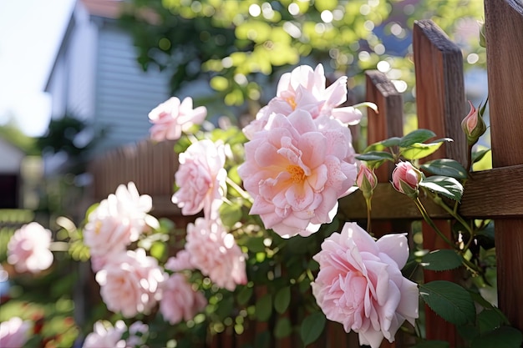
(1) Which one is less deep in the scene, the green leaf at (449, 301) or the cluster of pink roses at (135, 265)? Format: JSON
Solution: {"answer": "green leaf"}
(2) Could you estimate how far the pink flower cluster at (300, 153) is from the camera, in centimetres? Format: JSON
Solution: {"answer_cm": 64.2}
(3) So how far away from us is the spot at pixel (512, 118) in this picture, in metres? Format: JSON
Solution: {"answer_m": 0.674}
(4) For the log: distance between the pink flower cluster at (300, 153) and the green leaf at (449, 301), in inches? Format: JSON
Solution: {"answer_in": 6.6}
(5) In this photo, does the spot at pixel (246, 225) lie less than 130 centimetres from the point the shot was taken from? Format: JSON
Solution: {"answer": true}
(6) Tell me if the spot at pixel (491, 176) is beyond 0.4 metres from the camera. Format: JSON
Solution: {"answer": true}
